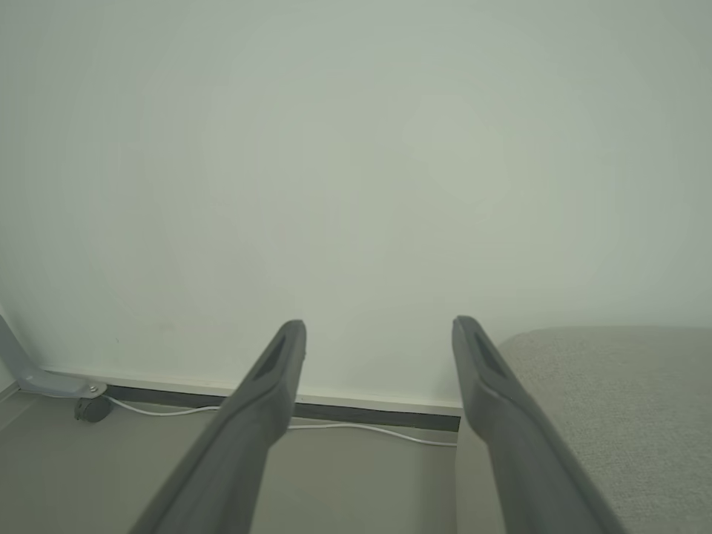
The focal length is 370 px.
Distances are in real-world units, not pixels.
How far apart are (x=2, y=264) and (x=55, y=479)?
0.434 meters

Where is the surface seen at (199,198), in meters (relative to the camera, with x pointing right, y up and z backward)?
(-0.246, 0.107, -0.599)

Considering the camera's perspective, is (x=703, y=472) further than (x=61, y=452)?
No

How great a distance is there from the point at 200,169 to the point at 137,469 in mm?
567

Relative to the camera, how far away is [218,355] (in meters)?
0.750

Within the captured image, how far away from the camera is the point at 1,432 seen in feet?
2.570

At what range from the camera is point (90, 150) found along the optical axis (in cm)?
59.9

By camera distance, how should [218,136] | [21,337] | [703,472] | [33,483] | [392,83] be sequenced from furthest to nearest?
[21,337] → [33,483] → [218,136] → [392,83] → [703,472]

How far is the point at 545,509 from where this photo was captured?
5.5 centimetres

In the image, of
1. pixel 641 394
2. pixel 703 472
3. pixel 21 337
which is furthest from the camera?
pixel 21 337

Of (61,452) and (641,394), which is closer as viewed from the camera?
(641,394)

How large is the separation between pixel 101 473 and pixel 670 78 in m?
1.066

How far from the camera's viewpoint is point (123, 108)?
1.831 ft

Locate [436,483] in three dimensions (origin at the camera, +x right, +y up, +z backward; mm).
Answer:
(142, -383, -615)

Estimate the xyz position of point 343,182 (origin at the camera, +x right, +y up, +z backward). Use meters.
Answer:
(-0.018, 0.121, -0.542)

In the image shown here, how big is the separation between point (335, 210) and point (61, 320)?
0.664 meters

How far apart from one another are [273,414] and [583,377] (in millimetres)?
352

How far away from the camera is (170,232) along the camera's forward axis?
63.7cm

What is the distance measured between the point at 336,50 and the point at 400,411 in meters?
0.622

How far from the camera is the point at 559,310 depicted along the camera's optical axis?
56.4 cm

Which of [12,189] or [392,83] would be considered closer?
[392,83]

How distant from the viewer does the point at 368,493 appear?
60.5cm

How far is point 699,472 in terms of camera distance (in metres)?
0.222
